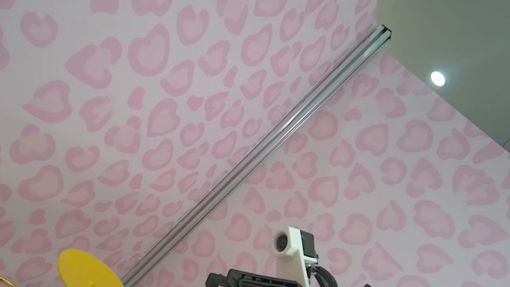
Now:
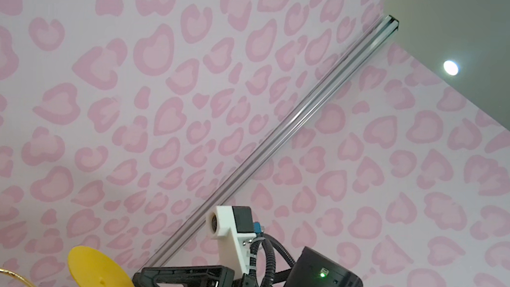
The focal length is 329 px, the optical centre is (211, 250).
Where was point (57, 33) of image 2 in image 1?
[49, 29]
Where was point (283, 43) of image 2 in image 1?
[278, 49]
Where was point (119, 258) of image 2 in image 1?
[108, 260]
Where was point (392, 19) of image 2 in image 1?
[385, 29]
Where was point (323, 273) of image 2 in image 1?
moved
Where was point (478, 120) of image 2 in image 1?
[467, 131]
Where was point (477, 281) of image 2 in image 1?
out of view
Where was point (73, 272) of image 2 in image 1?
[63, 276]
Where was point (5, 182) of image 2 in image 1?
out of view
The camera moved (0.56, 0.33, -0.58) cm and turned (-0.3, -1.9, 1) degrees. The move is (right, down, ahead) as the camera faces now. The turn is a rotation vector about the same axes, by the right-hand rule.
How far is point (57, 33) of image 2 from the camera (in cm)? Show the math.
Same point in image 1: (49, 29)
Lens distortion: small, but non-square pixels can throw off triangulation
Depth by eye ~ 40.9 cm
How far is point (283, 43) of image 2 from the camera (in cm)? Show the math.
Same point in image 1: (278, 49)
Lens distortion: small, but non-square pixels can throw off triangulation
Depth by eye ~ 64.7 cm
